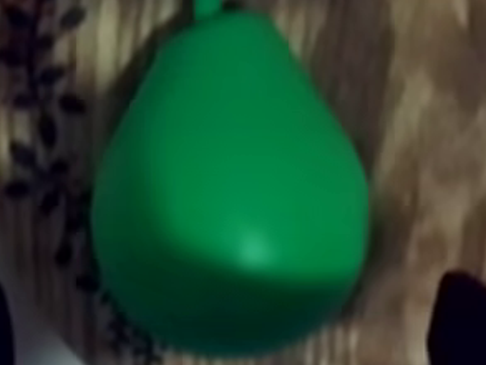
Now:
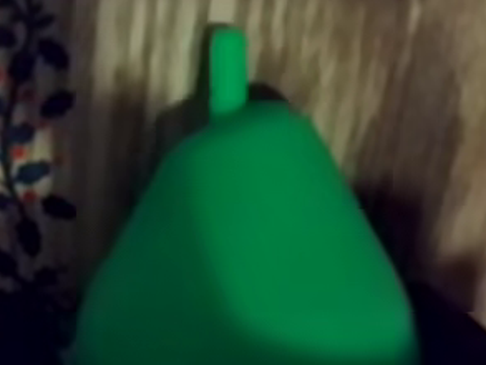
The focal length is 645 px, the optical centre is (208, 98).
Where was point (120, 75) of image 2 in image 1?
out of view
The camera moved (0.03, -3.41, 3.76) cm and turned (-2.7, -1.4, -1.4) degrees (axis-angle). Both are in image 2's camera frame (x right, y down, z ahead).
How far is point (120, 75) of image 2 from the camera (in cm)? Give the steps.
In image 1: out of view, so can't triangulate
Estimated depth ≈ 15.0 cm
